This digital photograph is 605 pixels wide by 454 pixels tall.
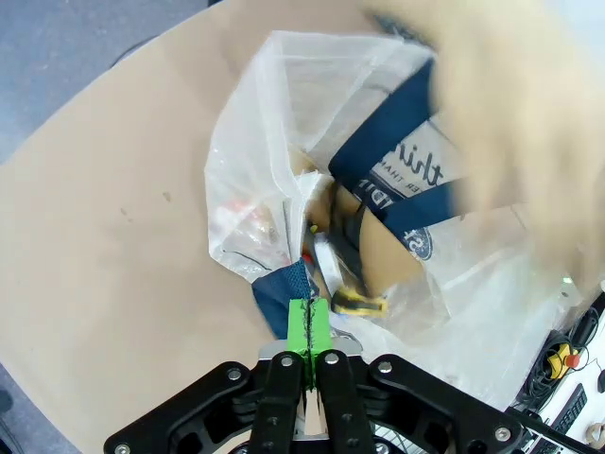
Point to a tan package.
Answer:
(383, 256)

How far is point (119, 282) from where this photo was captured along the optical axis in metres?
0.382

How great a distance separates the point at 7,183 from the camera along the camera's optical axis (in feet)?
1.095

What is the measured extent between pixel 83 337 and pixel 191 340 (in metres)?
0.150

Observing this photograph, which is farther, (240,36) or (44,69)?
(44,69)

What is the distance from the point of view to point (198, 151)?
15.65 inches

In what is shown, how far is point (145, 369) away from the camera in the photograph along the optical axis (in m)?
0.394

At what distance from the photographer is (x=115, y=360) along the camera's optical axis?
1.257 ft

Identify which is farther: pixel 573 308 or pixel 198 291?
pixel 573 308

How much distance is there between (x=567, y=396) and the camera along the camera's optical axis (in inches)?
29.23

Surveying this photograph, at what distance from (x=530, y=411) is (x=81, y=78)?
1959mm

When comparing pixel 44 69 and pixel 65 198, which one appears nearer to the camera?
pixel 65 198

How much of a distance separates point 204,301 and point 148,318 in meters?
0.077

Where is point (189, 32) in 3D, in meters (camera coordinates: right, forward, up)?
(-0.148, 0.383, 0.262)

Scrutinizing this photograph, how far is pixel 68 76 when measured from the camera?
107.9 cm

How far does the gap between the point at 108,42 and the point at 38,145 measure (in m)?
1.120

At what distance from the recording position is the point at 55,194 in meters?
0.355

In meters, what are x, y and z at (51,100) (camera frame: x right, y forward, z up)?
(-1.030, 1.069, 0.538)
